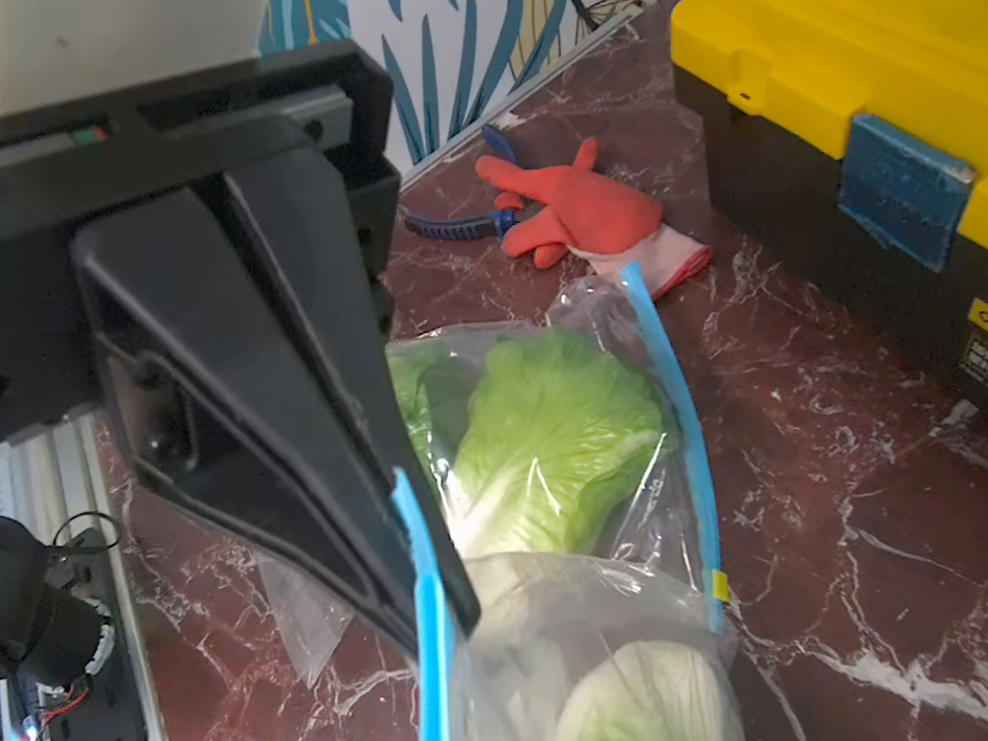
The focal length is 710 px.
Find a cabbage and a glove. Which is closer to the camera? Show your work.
Cabbage: at (563, 440), depth ≈ 39.8 cm
Glove: at (605, 221), depth ≈ 54.7 cm
Compare the depths: 39.8 < 54.7
Closer: cabbage
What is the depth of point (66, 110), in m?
0.116
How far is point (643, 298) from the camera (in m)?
0.513
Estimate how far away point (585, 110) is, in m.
0.656
